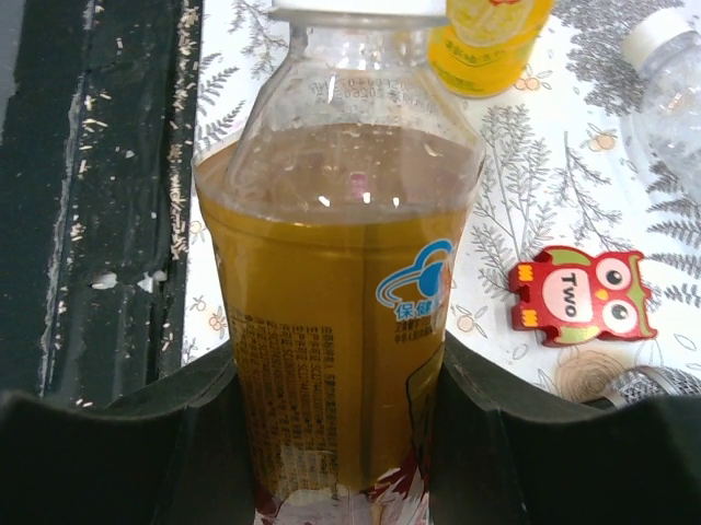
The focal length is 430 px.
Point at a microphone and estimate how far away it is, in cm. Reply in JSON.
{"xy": [639, 383], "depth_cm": 19.8}
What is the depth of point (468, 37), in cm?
23.8
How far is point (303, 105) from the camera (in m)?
0.073
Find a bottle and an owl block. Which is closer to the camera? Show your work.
Bottle: pixel (336, 205), depth ≈ 6.7 cm
Owl block: pixel (581, 298), depth ≈ 22.9 cm
Comparison: 6.7 < 22.9
Closer: bottle
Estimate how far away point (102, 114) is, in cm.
30.9
